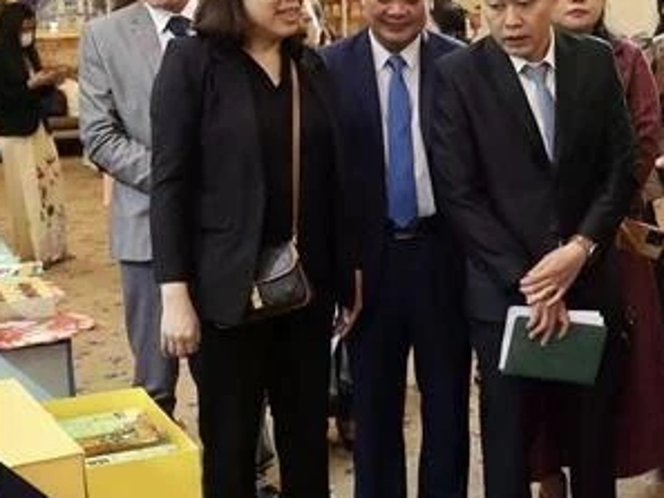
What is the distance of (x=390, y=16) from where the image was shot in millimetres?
2956

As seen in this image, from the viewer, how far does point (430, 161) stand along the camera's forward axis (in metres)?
2.87

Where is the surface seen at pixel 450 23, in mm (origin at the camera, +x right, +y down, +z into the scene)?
(481, -913, 5057)

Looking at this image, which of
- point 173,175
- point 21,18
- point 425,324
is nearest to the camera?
point 173,175

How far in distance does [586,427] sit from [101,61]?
1.64 metres

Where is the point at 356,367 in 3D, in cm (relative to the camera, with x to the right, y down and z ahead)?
(6, 30, 311)

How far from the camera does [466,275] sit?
2911 millimetres

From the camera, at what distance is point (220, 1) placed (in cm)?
254

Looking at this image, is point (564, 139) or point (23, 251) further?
point (23, 251)

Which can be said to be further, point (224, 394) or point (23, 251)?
point (23, 251)

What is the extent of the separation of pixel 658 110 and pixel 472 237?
81 centimetres

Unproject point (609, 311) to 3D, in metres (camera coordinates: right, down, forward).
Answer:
(0.64, 0.14, 2.82)

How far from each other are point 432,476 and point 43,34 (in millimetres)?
12236

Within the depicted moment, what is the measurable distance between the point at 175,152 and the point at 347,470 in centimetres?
173

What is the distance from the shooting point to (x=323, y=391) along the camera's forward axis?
278cm

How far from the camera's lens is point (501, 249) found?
2723 mm

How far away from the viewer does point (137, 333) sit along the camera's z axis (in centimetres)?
353

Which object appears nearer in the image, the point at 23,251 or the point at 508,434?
the point at 508,434

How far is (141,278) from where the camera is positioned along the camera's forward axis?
349 centimetres

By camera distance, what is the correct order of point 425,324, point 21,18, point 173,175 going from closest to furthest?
point 173,175 < point 425,324 < point 21,18

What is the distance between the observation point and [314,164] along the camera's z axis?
104 inches

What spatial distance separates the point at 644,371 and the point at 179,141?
55.0 inches

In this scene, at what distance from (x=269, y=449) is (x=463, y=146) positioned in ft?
5.33
